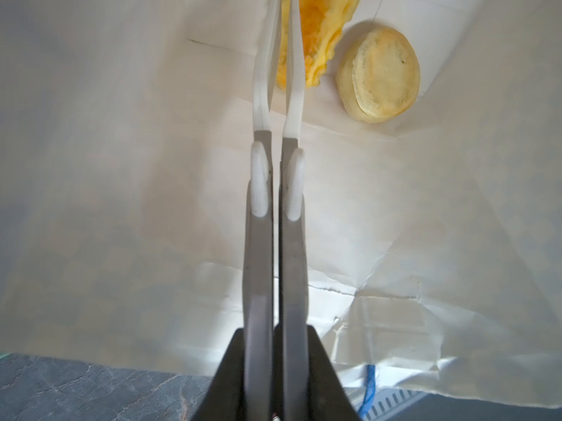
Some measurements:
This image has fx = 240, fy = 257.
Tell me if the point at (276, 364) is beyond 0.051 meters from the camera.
Yes.

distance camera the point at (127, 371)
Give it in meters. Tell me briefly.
0.28 meters or so.

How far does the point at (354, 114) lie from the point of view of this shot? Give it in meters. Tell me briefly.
The camera is 0.26 meters from the point at (354, 114).

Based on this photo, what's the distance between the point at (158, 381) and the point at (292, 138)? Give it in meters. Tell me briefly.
The distance is about 0.34 meters.

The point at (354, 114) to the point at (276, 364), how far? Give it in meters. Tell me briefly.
About 0.24 meters, straight-line.

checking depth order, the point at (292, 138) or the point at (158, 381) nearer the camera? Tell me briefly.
The point at (292, 138) is in front.

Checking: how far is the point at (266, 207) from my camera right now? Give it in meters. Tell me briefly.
I'd say 0.08 meters.

